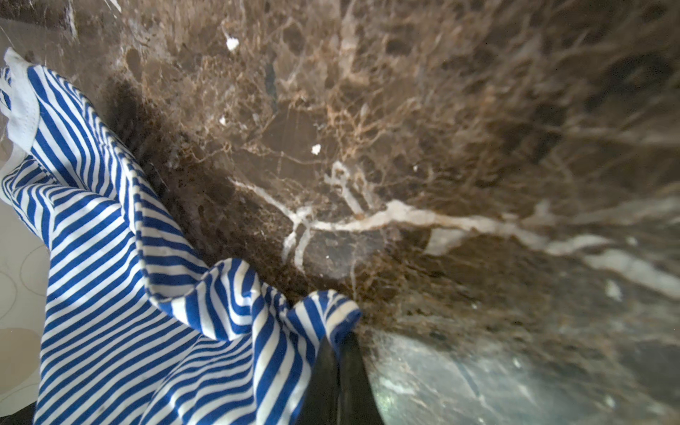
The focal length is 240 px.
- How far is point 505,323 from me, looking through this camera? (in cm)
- 7.6 centimeters.
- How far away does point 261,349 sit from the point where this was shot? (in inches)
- 3.9 inches.
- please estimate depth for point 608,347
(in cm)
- 6.4 centimeters.
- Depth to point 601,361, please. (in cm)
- 6.6 centimeters.
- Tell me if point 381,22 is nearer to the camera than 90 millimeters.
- Yes.
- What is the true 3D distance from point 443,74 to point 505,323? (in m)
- 0.073 meters.
